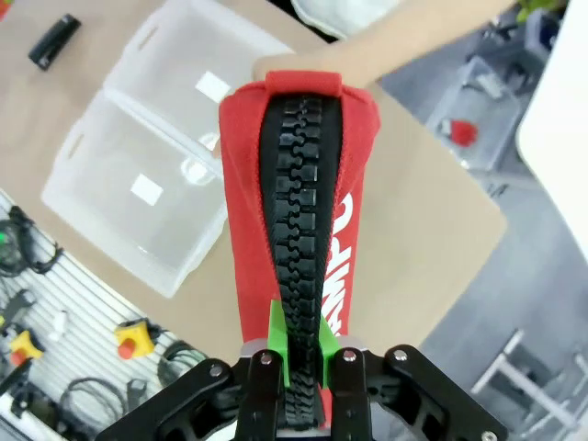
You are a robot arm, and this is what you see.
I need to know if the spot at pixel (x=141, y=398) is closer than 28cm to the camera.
no
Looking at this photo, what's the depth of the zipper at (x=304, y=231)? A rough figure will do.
approximately 10cm
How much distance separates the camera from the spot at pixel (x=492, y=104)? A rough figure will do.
approximately 145cm
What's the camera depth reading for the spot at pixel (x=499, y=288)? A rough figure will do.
approximately 167cm
